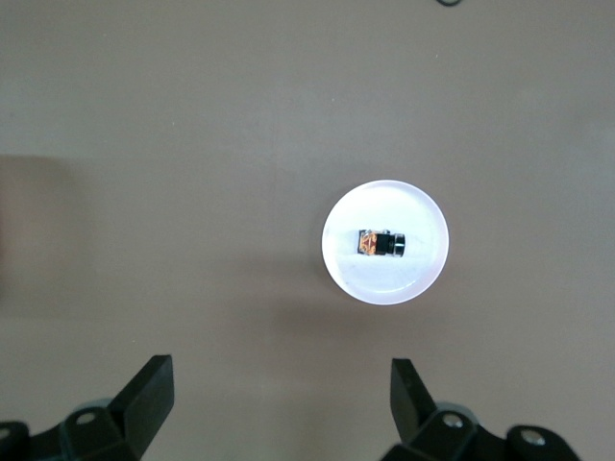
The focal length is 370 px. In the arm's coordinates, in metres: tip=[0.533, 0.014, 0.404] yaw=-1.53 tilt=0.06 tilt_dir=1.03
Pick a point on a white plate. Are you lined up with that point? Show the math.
White plate: pixel (396, 206)
Spot straight below the gripper: (313, 248)
Error right in the picture ≈ 0.125 m
Error up in the picture ≈ 0.062 m
Picture right, in the arm's axes = (cos(yaw), sin(yaw)) = (cos(-1.53), sin(-1.53)) = (0.041, -0.999)
Picture up, in the arm's axes = (-sin(yaw), cos(yaw)) = (0.999, 0.041)
Move = error right × picture right + error up × picture up = 0.125 × (0.041, -0.999) + 0.062 × (0.999, 0.041) = (0.067, -0.122) m
Target = tip + move = (0.533, 0.014) + (0.067, -0.122) = (0.600, -0.108) m
Length of the move = √(0.067² + (-0.122)²) = 0.139 m
Lined up (within 0.02 m)? 0.139 ≥ 0.02, so no
